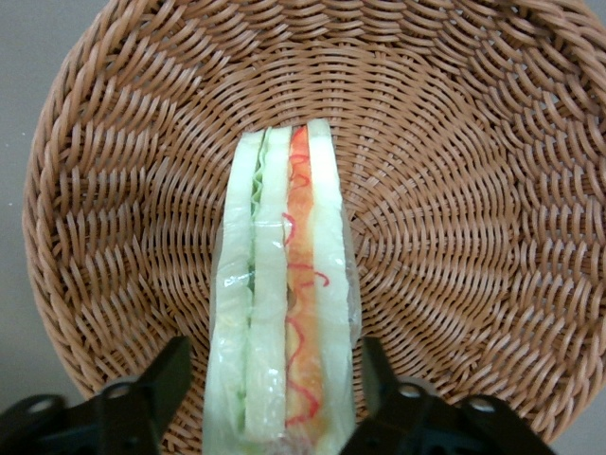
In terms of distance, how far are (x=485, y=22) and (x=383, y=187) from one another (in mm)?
90

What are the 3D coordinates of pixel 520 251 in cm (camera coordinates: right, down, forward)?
(12.4, 1.1, 21.1)

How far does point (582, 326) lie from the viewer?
0.594 ft

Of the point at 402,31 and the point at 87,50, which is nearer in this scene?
the point at 87,50

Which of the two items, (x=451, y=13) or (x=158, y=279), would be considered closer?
(x=451, y=13)

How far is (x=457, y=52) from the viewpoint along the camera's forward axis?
0.608ft

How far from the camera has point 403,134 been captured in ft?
0.658

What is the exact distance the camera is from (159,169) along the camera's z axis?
206 mm

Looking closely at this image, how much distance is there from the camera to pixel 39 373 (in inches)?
9.56

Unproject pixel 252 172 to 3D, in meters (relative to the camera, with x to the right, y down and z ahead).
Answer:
(-0.024, -0.027, 0.164)

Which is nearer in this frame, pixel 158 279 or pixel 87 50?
pixel 87 50

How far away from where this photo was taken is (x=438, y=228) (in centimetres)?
20.8

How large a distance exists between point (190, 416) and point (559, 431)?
0.637 feet

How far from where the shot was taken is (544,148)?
186 mm

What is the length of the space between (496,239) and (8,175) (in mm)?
291

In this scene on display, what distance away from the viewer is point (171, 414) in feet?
0.441

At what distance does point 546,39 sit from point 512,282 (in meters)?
0.128

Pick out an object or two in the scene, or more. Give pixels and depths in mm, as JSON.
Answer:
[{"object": "sandwich", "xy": [285, 303], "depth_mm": 129}, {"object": "basket", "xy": [473, 190], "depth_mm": 204}]
